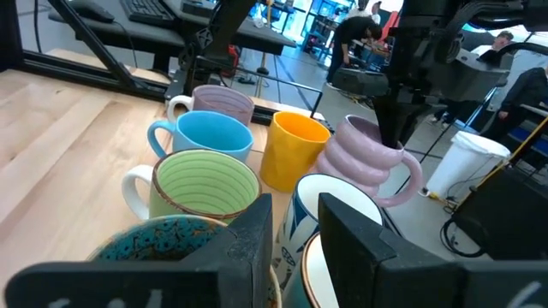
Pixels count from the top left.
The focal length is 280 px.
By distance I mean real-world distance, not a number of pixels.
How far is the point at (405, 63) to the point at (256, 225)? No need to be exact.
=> Around 29 cm.
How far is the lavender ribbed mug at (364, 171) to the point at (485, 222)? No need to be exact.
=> Around 222 cm.
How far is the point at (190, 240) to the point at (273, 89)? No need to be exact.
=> Around 368 cm.
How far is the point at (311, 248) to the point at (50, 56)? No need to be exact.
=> Around 72 cm.
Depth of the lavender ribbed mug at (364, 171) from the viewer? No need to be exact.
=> Around 31 cm.
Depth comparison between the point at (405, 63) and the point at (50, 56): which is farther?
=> The point at (50, 56).
